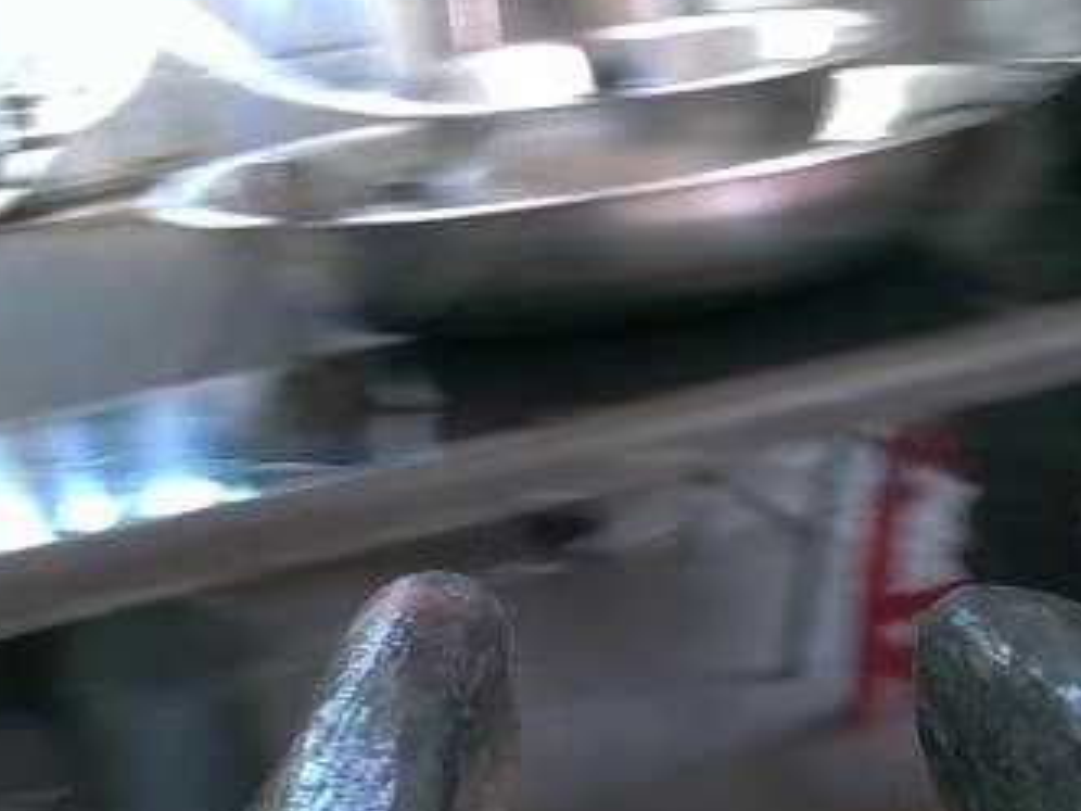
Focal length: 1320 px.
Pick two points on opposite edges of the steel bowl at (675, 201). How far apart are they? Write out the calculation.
True size ≈ 14.6 cm
Opposite edges: (261, 251), (985, 164)
Size in the image = √((985 - 261)² + (251 - 164)²) = 729 px
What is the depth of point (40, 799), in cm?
21.1
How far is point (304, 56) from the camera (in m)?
0.663
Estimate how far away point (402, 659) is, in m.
0.081
